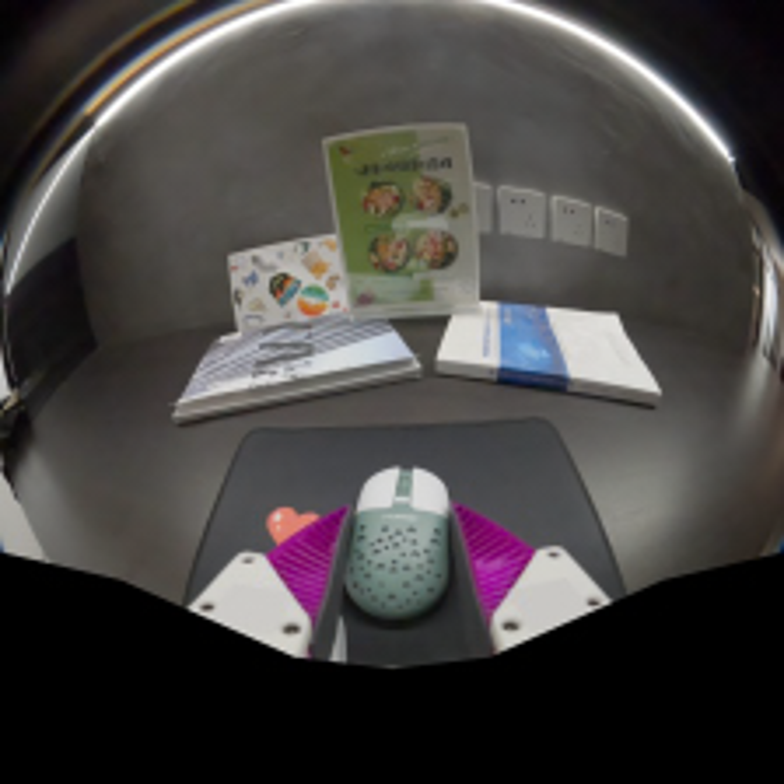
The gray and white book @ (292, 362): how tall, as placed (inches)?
I'd say 1.1 inches.
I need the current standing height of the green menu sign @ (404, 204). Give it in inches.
I'd say 12.1 inches.
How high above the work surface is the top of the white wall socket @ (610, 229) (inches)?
Its top is 8.9 inches up.
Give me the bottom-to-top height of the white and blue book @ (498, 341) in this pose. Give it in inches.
Its top is 1.3 inches up.
